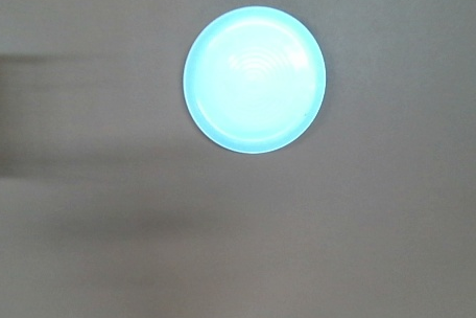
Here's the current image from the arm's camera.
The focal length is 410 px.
The real width of the pale blue plate is roughly 19 cm.
